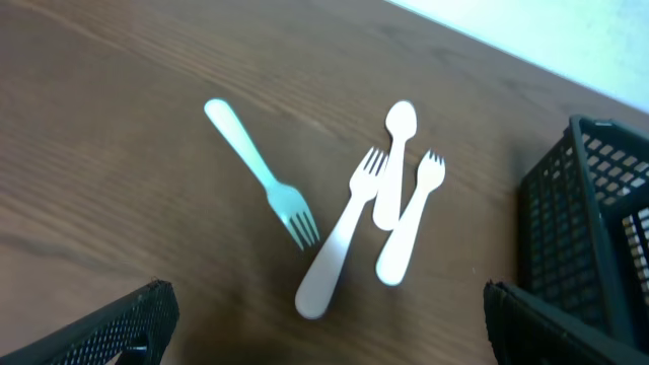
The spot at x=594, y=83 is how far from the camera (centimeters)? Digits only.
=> 54.5
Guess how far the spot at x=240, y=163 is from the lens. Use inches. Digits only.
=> 10.7
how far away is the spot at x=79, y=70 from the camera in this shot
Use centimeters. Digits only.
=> 28.4
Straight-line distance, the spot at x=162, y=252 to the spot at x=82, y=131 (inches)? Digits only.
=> 4.8
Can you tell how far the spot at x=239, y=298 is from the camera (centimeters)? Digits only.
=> 21.1
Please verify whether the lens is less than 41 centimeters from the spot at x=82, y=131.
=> Yes
